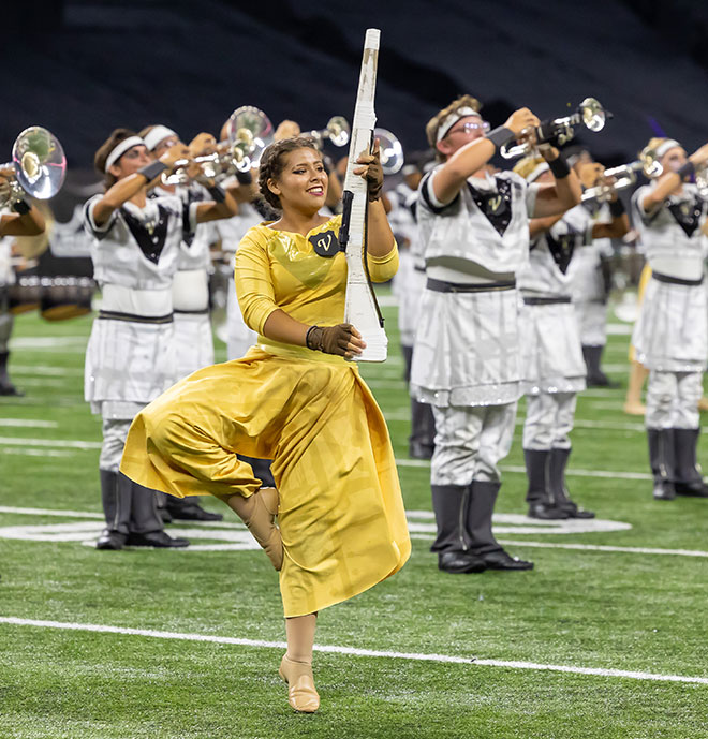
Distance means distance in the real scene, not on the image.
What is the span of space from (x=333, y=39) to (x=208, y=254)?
179 feet

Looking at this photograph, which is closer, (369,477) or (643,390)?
(369,477)

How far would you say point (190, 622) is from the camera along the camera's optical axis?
11.0 m

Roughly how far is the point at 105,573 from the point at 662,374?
575 cm

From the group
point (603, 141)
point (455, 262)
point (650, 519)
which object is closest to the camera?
point (455, 262)

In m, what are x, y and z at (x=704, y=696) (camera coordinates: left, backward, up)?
(-1.04, -8.81, -0.97)

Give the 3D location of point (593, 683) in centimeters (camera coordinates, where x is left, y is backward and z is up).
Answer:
(-74, -918, -98)

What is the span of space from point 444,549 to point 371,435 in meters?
4.49

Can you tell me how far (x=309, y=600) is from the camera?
27.7ft

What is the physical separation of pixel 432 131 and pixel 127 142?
1.57 m

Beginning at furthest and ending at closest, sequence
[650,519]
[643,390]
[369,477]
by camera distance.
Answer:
[643,390] → [650,519] → [369,477]

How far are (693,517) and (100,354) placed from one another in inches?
149

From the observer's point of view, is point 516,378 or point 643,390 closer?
point 516,378

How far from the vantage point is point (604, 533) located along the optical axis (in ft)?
49.5

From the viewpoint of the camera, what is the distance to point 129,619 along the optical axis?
36.3 ft

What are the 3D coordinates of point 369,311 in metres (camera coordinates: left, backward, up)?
(-0.04, -8.35, 0.16)

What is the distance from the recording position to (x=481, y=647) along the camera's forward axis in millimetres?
10195

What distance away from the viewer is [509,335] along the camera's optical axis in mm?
12992

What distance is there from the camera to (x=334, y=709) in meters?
8.63

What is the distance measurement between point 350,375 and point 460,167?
11.3 feet

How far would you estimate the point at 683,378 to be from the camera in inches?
696

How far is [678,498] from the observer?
17516 millimetres

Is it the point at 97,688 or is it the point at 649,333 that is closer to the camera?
the point at 97,688
